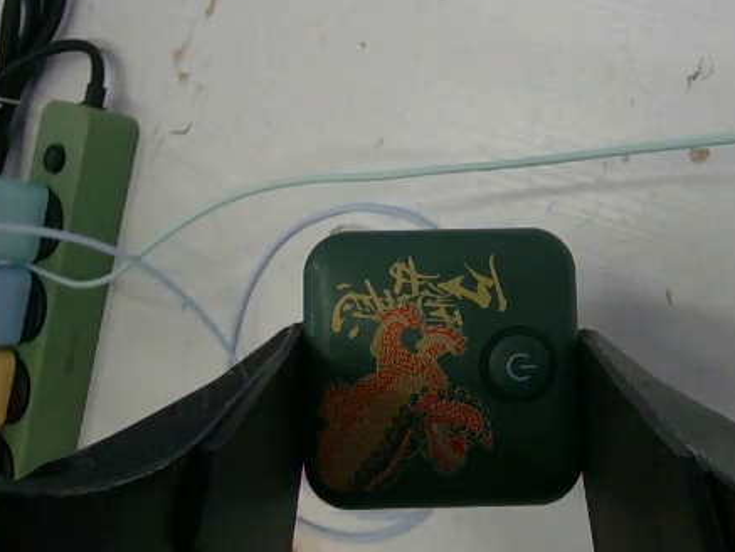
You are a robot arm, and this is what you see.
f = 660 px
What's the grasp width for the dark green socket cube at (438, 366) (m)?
0.054 m
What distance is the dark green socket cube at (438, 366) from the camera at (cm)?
13.1 cm
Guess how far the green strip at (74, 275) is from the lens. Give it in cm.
34.1 cm
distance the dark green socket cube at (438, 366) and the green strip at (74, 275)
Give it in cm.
28.6 cm
